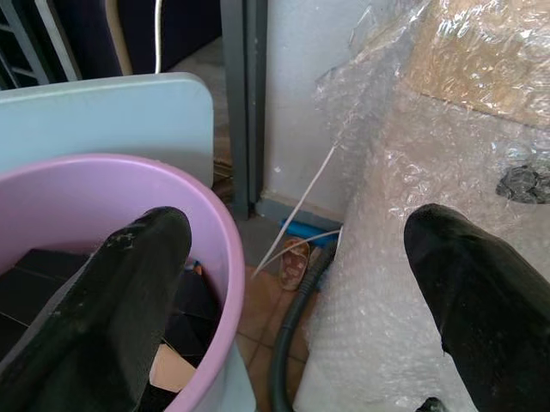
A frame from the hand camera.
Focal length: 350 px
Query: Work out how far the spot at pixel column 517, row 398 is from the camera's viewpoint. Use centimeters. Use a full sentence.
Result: The distance between the camera and the spot at pixel column 517, row 398 comes out to 6.0 cm.
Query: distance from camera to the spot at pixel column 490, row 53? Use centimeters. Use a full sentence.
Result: The distance between the camera and the spot at pixel column 490, row 53 comes out to 12.9 cm.
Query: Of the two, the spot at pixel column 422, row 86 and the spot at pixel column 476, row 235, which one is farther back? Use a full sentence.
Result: Between the spot at pixel column 422, row 86 and the spot at pixel column 476, row 235, the object deeper in the scene is the spot at pixel column 422, row 86.
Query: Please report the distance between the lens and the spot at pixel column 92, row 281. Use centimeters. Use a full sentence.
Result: The spot at pixel column 92, row 281 sits 6.2 cm from the camera.
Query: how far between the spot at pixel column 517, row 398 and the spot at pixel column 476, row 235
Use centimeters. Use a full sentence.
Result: Going straight from the spot at pixel column 517, row 398 to the spot at pixel column 476, row 235 covers 3.2 cm.
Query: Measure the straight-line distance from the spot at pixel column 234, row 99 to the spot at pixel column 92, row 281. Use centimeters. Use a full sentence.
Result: In the real scene, the spot at pixel column 234, row 99 and the spot at pixel column 92, row 281 are separated by 81.8 cm, point to point.
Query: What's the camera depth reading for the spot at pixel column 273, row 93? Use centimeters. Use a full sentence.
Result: The range from the camera to the spot at pixel column 273, row 93 is 83.5 cm.
